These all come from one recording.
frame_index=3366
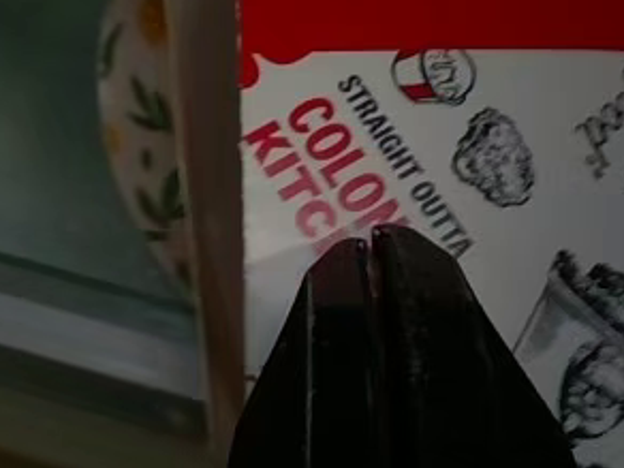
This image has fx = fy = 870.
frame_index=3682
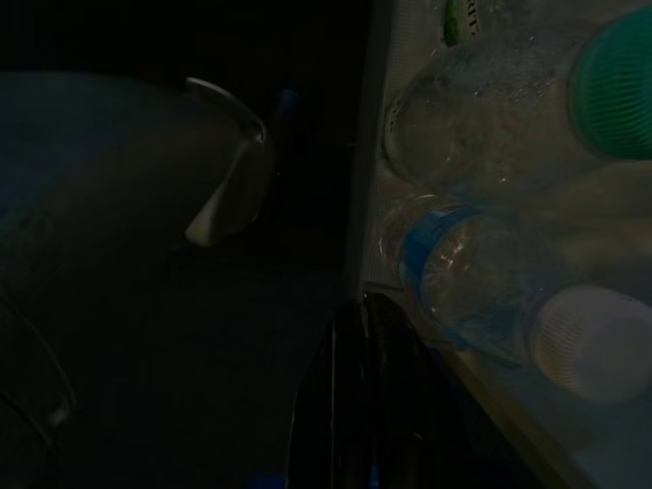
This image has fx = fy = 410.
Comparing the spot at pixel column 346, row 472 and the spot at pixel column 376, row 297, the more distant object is the spot at pixel column 376, row 297.
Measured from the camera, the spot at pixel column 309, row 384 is 0.077 m away.
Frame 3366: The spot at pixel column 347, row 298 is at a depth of 0.090 m.
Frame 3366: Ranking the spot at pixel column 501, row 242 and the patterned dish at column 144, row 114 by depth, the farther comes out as the patterned dish at column 144, row 114.
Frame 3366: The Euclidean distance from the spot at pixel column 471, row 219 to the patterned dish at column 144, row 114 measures 0.114 m.
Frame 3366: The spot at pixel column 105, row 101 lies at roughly 0.217 m from the camera.
